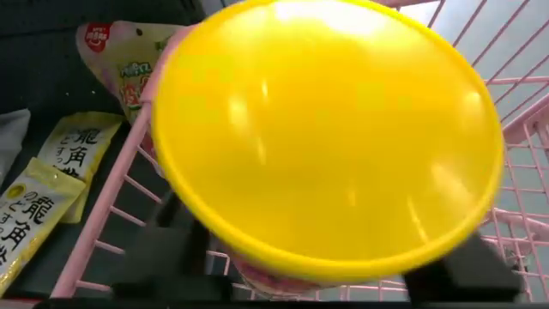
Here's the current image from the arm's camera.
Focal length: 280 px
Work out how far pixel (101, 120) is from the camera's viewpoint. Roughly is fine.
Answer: approximately 48 centimetres
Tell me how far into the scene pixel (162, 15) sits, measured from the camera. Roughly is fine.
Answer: approximately 29 centimetres
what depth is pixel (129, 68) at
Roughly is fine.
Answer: approximately 30 centimetres
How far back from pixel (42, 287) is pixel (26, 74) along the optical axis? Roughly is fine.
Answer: approximately 6 centimetres
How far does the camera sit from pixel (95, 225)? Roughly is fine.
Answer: approximately 15 centimetres
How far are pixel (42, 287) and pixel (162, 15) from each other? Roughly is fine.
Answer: approximately 37 centimetres
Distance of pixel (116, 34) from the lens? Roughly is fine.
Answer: approximately 29 centimetres
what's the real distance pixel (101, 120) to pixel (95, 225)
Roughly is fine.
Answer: approximately 39 centimetres
